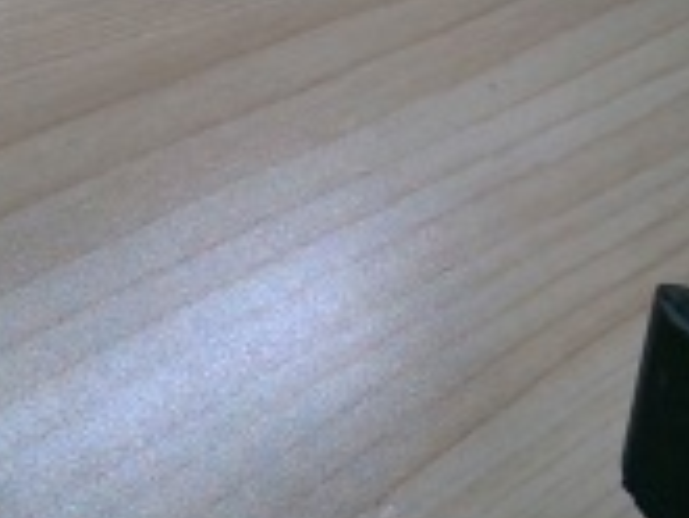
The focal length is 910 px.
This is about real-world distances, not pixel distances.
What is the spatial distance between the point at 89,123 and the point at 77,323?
0.120ft

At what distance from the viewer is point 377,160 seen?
0.160m

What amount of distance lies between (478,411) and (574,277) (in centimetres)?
3.3

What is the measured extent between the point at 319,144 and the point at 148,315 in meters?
0.045

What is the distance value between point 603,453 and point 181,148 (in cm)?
8.2

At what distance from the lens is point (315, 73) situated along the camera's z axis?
6.54 inches

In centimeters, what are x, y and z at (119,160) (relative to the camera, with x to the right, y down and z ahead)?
(-3.6, -1.6, 14.4)

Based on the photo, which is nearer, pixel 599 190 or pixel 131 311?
pixel 131 311

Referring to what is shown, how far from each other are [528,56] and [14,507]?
127mm

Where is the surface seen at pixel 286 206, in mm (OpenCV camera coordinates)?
(-10, -8, 149)

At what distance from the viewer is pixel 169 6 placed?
0.540 feet

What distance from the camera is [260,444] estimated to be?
127 millimetres

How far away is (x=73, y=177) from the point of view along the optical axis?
140 millimetres

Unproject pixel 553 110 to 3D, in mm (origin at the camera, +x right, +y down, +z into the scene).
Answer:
(38, -27, 178)

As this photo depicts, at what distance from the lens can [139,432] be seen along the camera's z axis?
0.122 meters

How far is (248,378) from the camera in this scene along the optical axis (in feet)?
0.431

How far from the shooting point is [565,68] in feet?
0.608

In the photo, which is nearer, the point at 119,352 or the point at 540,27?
the point at 119,352

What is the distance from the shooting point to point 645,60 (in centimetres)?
19.3

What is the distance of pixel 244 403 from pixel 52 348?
0.094 feet

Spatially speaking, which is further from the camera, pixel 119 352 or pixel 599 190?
pixel 599 190
